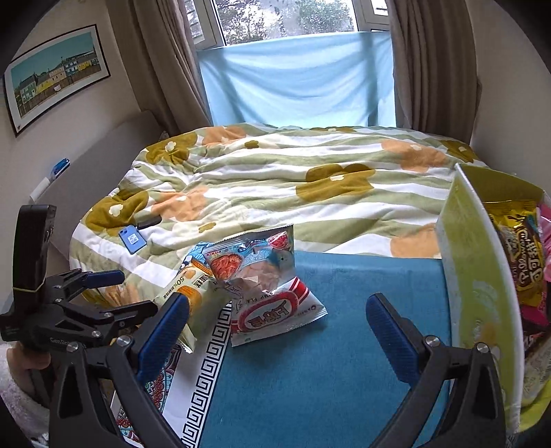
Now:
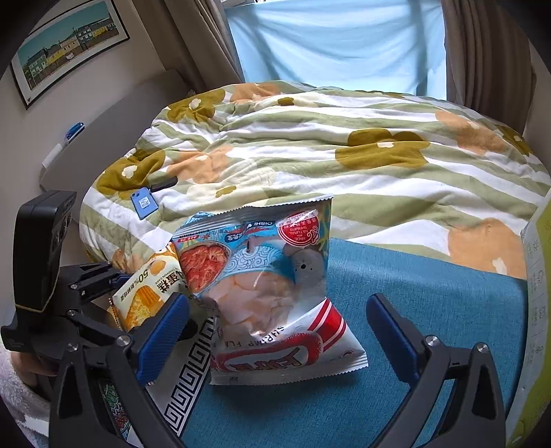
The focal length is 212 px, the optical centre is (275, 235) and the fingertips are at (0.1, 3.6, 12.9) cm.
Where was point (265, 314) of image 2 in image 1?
[266, 280]
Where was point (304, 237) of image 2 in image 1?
[281, 244]
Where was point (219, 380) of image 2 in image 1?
[238, 342]
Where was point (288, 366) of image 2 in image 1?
[281, 314]
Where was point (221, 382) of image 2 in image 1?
[239, 343]
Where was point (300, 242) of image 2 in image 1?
[279, 246]
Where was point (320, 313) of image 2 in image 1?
[293, 282]
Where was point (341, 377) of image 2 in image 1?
[313, 323]
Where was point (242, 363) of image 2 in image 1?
[255, 317]
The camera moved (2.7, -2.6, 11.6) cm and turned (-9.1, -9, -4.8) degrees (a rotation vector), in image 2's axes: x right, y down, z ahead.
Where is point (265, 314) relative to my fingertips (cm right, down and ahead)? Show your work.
Match in image 1: (266, 280)
Lens distortion: small
With the camera's turn undone = (266, 280) rotated by (9.1, 9, 4.8) degrees = (297, 246)
Disparity in y = 246 - 314 = -68 px
Pixels from centre = 246 - 235 = 11 px
Depth = (focal length * move down - pixels from centre * move ahead) / disparity = (212 * (-2.6) - 11 * 11.6) / (-68) = (-551.2 - 127.6) / (-68) = -678.8 / (-68) = 10.0 cm
Right of the camera ~ -0.5 cm
Down from the camera ~ 3.9 cm
From the fingertips = (right, down, depth) - fingertips = (-0.5, 3.9, 10.0) - (0.1, 3.6, 12.9) = (-0.6, 0.3, -2.9) cm
Between the fingers? maybe
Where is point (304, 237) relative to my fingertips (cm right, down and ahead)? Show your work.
Match in image 1: (281, 244)
Lens distortion: small
With the camera's turn undone = (281, 244) rotated by (9.1, 9, 4.8) degrees = (316, 212)
Disparity in y = 212 - 237 = -25 px
Pixels from centre = 212 - 235 = -23 px
Depth = (focal length * move down - pixels from centre * move ahead) / disparity = (212 * (-2.6) - (-23) * 11.6) / (-25) = (-551.2 - (-266.8)) / (-25) = -284.4 / (-25) = 11.4 cm
Right of the camera = (x - centre x) * depth / focal length = (304 - 275) * 11.4 / 212 = 1.6 cm
Down from the camera = (y - centre y) * depth / focal length = (237 - 235) * 11.4 / 212 = 0.1 cm
From the fingertips = (right, down, depth) - fingertips = (1.6, 0.1, 11.4) - (0.1, 3.6, 12.9) = (1.5, -3.5, -1.5) cm
Between the fingers? no
